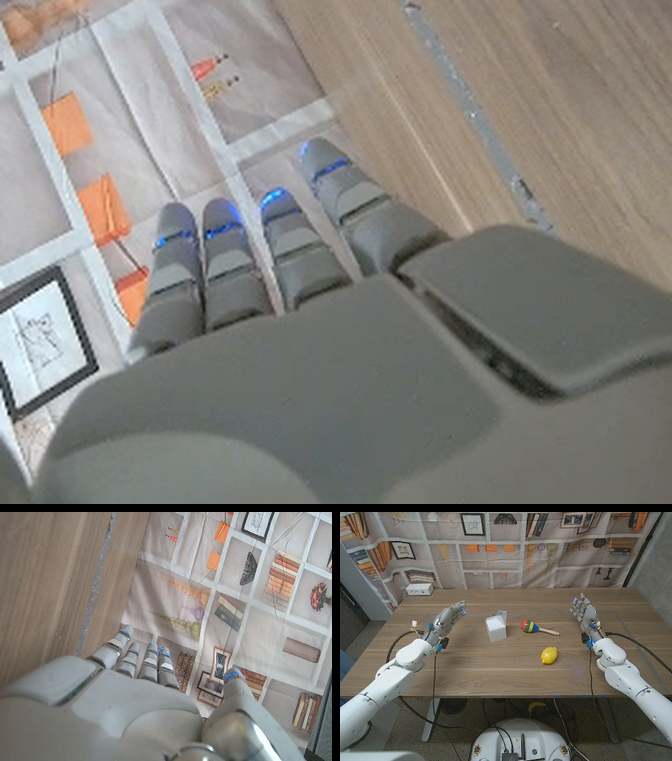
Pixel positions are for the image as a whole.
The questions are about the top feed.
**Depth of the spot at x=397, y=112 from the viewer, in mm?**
436mm

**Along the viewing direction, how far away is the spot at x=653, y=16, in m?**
0.199m

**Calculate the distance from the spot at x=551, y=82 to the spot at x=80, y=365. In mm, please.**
456mm

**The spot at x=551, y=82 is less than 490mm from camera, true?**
Yes

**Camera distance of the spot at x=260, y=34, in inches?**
22.3in

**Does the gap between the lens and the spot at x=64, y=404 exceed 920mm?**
No

